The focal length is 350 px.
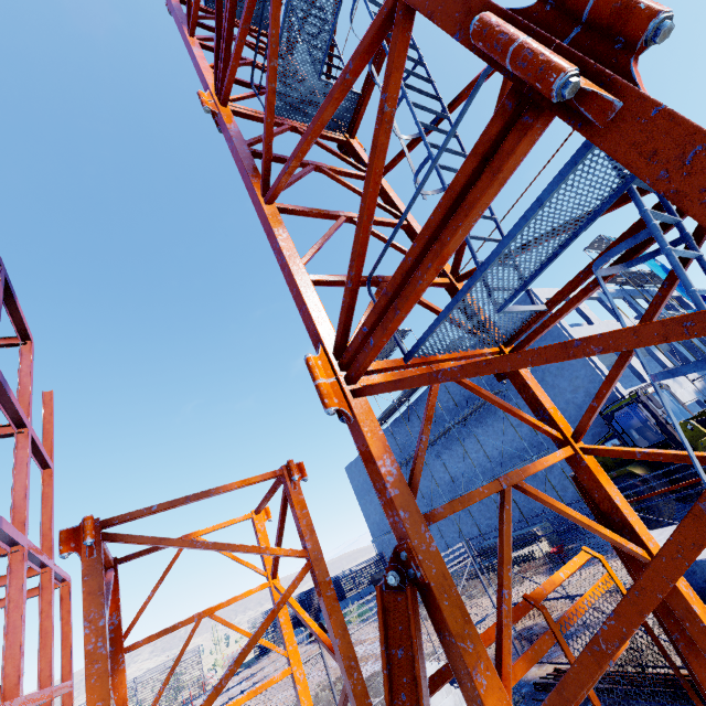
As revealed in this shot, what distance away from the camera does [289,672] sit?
18.4 ft

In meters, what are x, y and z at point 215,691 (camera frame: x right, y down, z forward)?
(-1.37, 3.37, 3.52)

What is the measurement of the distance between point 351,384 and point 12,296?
15.9 meters

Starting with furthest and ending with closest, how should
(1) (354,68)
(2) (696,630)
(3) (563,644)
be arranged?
(3) (563,644)
(2) (696,630)
(1) (354,68)

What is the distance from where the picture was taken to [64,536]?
12.3 ft

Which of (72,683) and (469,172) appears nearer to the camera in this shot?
(469,172)

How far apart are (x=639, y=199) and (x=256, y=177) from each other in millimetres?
3892

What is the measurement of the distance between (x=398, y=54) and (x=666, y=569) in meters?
2.84

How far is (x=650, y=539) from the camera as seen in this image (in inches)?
129

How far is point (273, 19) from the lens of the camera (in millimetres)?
3486

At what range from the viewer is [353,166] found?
6.04 meters

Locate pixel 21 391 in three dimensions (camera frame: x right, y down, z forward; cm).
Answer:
(-1257, 144, 1338)

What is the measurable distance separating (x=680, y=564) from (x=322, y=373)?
2325mm

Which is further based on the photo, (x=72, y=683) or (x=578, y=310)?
(x=578, y=310)

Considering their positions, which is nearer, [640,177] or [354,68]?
[640,177]

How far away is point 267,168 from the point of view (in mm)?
4039

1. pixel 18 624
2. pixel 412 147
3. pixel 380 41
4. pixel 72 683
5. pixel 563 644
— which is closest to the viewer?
pixel 380 41

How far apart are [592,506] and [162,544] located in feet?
16.0

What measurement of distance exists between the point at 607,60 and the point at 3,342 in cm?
1971

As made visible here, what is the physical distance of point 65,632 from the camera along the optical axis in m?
15.5

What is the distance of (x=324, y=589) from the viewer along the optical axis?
173 inches

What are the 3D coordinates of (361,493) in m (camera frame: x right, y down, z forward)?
(0.88, 14.89, 37.38)

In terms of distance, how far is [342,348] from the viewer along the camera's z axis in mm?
3031
